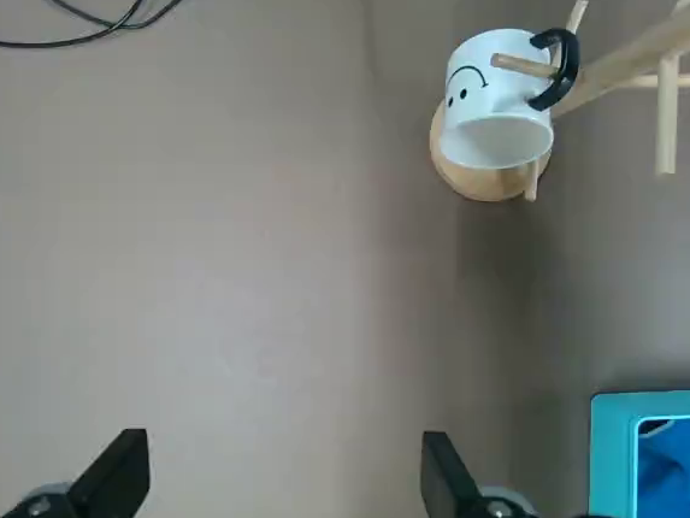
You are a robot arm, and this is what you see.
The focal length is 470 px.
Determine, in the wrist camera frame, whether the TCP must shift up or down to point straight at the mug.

up

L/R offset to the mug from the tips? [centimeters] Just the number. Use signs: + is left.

-16

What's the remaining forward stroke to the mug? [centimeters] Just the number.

26

